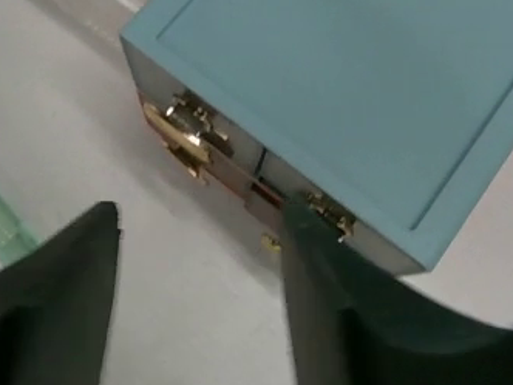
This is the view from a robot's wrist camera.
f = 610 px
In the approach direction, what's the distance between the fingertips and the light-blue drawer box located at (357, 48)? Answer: I'd say 11.7 cm.
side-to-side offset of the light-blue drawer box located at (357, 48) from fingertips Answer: I'd say 6.5 cm right.
